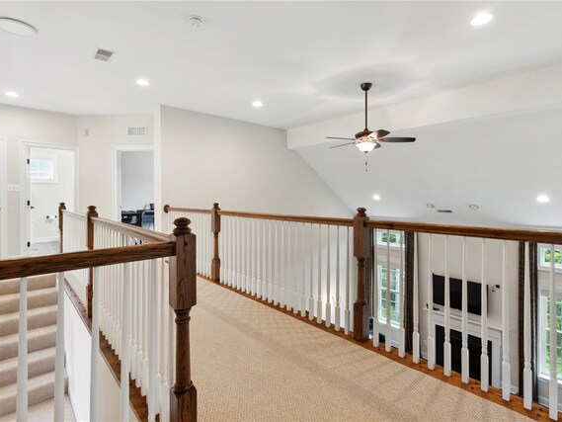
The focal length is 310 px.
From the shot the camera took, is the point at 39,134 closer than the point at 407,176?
Yes

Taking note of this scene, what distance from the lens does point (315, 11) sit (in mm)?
2622

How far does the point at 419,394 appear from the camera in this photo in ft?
6.12

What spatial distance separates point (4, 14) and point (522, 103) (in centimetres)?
550

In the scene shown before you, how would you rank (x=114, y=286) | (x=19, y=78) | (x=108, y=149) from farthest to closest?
(x=108, y=149), (x=19, y=78), (x=114, y=286)

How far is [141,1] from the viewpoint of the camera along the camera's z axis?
2.51 m

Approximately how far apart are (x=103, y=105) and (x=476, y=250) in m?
8.30

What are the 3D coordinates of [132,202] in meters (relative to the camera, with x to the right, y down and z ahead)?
(-4.44, -0.27, 9.36)

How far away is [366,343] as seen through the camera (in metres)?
2.53

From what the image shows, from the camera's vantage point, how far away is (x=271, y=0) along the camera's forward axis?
248 centimetres

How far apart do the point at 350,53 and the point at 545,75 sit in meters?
2.42

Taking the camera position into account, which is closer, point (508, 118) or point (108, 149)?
point (508, 118)

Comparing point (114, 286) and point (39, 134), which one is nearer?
point (114, 286)

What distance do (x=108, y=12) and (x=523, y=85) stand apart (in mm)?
4610

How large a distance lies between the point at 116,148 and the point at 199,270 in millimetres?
2997

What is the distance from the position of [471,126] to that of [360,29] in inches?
115

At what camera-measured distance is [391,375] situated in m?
2.08

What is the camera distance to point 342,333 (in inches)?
106

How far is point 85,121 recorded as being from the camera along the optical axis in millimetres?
5863

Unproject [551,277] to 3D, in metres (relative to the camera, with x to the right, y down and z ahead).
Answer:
(1.40, 0.34, 1.59)

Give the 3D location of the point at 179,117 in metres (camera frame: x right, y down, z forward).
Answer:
(-1.74, -1.61, 5.34)

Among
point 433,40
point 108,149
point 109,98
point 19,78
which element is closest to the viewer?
point 433,40

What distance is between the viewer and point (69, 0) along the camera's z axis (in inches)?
98.2
